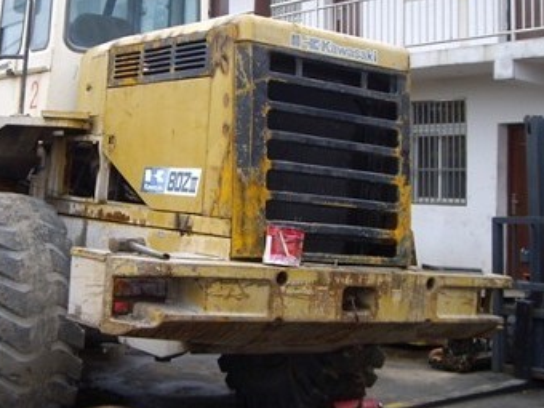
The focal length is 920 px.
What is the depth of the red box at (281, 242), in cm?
454.3
